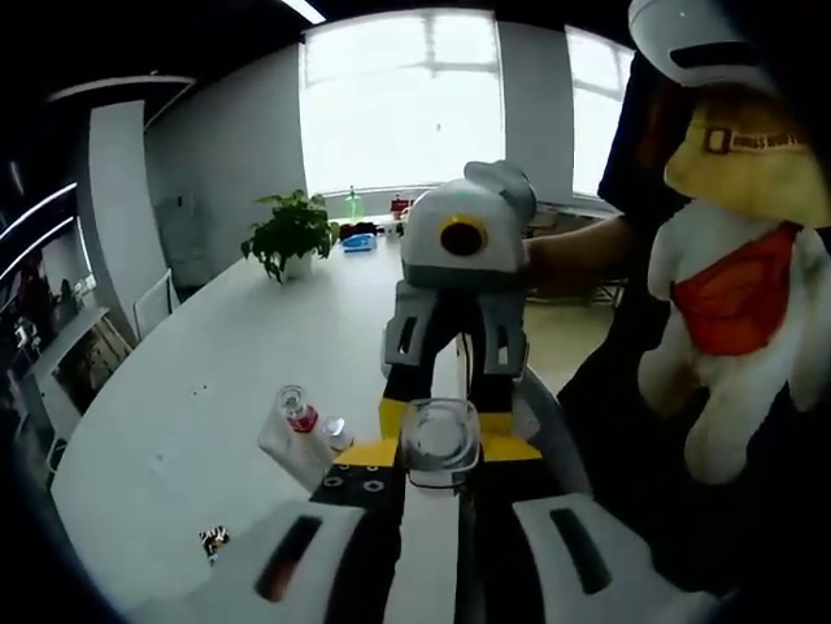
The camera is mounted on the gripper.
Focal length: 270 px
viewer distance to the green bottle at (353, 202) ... 67.9 inches
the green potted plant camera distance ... 34.6 inches
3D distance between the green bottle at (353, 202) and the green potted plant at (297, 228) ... 37.7 inches
